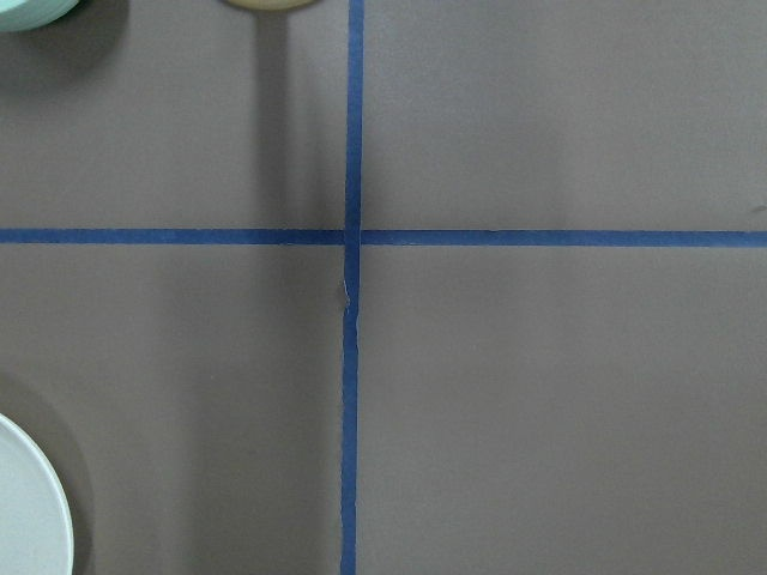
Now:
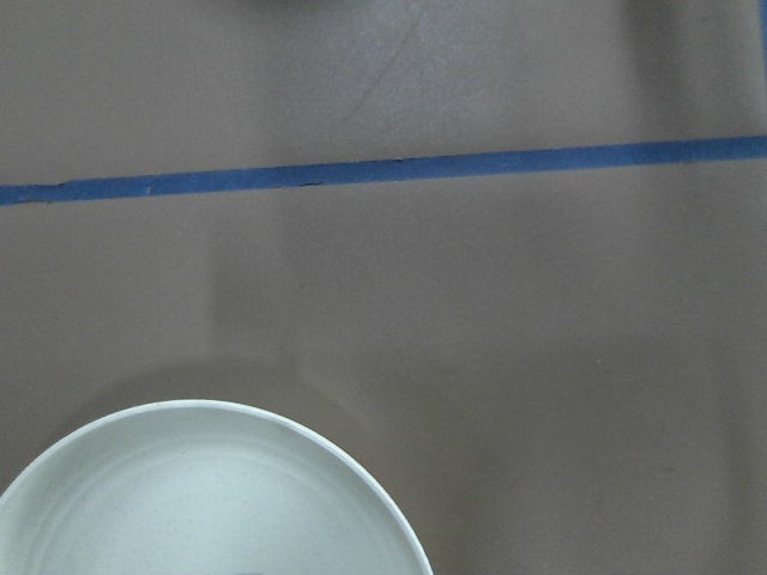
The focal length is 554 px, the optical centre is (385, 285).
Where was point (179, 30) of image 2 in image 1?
out of view
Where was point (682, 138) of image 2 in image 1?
[283, 227]
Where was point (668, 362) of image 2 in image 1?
[259, 381]
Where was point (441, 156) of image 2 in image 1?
[118, 227]
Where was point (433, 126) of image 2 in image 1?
[114, 205]
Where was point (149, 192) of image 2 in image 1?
out of view
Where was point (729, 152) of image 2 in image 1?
[314, 239]
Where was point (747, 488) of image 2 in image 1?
[304, 469]
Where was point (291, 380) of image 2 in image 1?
[5, 376]
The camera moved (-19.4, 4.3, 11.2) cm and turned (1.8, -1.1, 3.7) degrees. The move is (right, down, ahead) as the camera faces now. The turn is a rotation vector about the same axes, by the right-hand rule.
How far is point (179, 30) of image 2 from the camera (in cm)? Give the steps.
In image 1: out of view, so can't triangulate
Depth: about 26.3 cm
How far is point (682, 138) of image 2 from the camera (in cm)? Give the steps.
In image 1: (283, 227)
Lens distortion: small
Corrected for the turn = (283, 227) rotated by (-1.8, 1.1, -3.7) degrees = (291, 251)
Parallax in x = 291 - 682 = -391 px
Pixels from centre = 291 - 385 = -94 px
Depth = (focal length * move right - pixels from centre * move ahead) / parallax = (554 * (-19.4) - (-94) * 11.2) / (-391) = (-10747.6 - (-1052.8)) / (-391) = -9694.8 / (-391) = 24.8 cm
